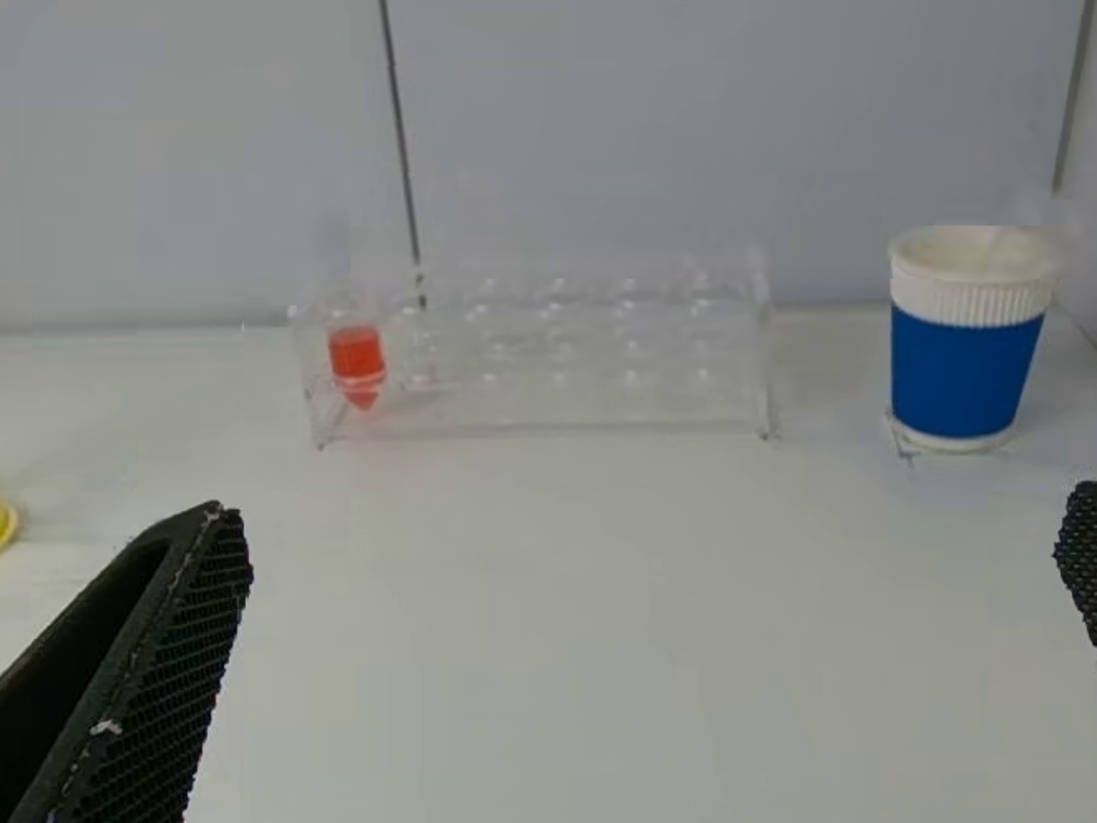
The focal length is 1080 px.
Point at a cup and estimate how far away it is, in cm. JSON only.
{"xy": [971, 281], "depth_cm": 46.5}
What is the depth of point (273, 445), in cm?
56.7
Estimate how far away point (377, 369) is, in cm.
55.3
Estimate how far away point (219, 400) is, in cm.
61.8
